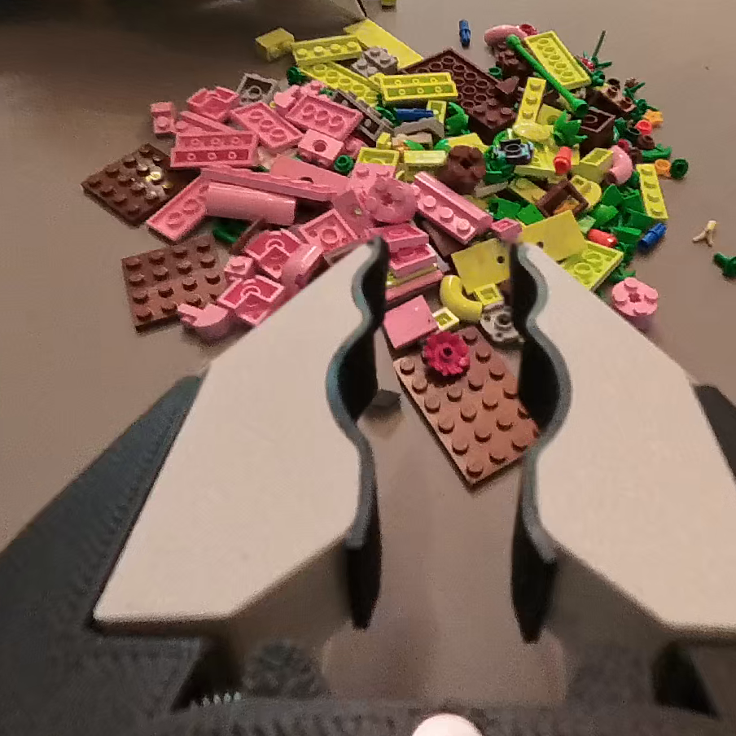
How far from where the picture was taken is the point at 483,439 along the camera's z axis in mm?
196

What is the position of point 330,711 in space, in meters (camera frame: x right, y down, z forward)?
(-0.002, 0.027, 0.056)

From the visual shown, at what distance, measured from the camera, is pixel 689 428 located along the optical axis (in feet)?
0.267

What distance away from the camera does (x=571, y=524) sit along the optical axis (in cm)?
7.2

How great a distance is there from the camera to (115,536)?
0.078 meters

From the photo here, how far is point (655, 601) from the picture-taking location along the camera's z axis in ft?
0.210

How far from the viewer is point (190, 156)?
262 mm

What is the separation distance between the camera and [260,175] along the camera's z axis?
24.7 centimetres

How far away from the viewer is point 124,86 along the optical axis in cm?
30.6

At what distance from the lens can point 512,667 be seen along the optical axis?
0.551ft
